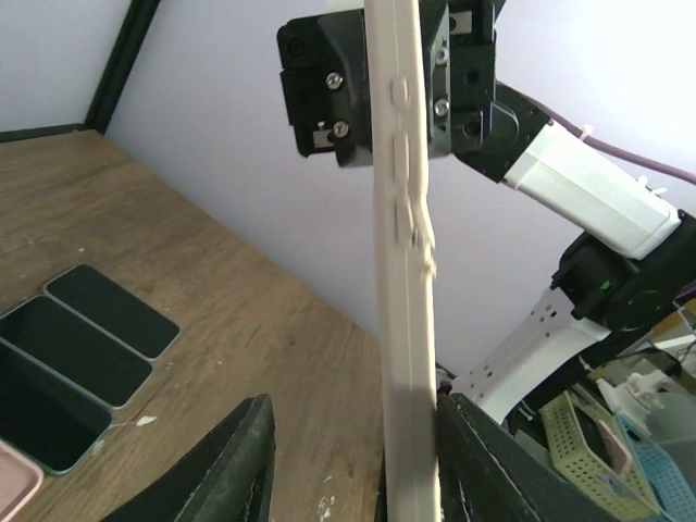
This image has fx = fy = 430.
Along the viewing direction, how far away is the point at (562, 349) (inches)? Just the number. 17.5
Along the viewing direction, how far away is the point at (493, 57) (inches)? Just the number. 7.7
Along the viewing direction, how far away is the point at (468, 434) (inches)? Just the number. 2.9
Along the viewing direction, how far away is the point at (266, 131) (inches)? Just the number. 30.6
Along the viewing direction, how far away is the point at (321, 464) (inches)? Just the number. 20.8
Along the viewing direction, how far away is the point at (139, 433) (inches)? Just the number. 16.7
